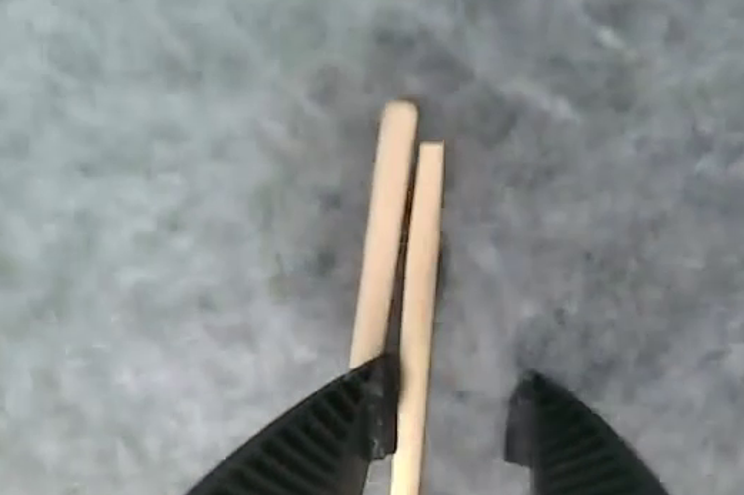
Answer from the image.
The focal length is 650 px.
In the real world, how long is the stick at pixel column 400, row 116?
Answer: 4.8 centimetres
